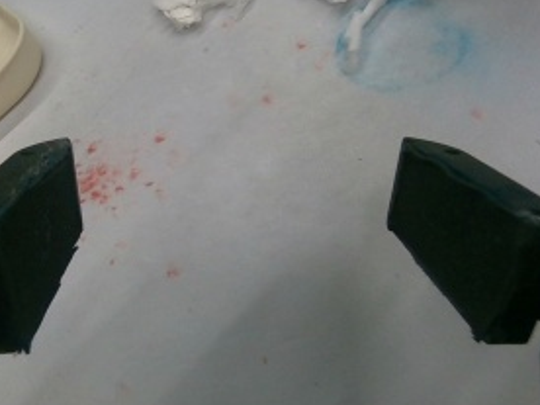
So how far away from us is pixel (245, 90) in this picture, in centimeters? 16.8 cm
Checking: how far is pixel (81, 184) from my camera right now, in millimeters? 165 mm
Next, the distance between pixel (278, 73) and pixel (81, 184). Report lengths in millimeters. 92 mm
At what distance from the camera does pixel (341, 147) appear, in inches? 5.8 in
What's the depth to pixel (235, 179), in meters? 0.149 m
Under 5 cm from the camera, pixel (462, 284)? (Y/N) N
